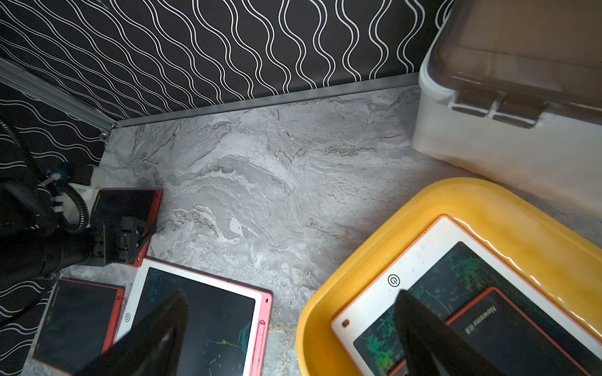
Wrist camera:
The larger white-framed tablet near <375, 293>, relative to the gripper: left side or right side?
right
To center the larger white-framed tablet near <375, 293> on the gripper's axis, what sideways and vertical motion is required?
0.098 m right / 0.137 m down
